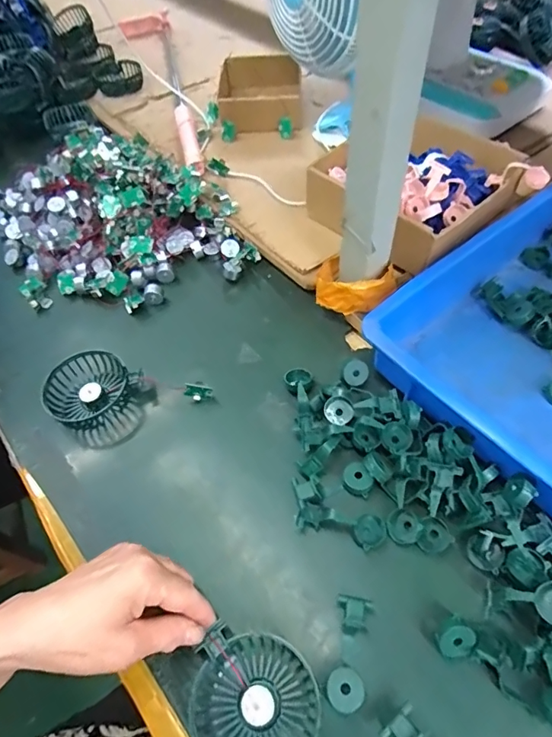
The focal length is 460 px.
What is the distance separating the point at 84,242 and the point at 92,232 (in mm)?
18

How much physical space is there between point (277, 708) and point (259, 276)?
45.3 centimetres

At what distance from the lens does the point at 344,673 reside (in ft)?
1.09

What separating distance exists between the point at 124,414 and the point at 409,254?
14.15 inches

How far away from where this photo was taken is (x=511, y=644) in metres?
0.33

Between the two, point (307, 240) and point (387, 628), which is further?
point (307, 240)

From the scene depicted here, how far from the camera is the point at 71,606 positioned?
0.968ft

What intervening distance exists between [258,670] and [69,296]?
485mm

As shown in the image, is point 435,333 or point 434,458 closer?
point 434,458

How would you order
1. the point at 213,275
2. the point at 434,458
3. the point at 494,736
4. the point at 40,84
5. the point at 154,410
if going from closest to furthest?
the point at 494,736, the point at 434,458, the point at 154,410, the point at 213,275, the point at 40,84

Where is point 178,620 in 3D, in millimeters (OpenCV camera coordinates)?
(-72, 185, 332)

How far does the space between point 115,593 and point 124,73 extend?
0.92m

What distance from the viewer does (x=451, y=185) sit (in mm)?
553

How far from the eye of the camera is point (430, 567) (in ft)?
1.24

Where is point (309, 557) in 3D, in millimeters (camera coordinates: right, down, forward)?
(30, 167, 399)

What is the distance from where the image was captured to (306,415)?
0.46 metres

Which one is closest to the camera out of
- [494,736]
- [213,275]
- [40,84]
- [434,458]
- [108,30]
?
[494,736]

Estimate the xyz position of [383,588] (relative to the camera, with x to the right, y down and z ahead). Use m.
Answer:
(0.090, 0.184, 0.377)

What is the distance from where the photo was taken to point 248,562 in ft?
1.29

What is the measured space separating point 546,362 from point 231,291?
36.8 centimetres

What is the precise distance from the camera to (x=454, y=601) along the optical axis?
363 mm

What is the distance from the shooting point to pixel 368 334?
1.412 ft

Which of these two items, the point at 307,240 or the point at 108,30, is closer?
the point at 307,240
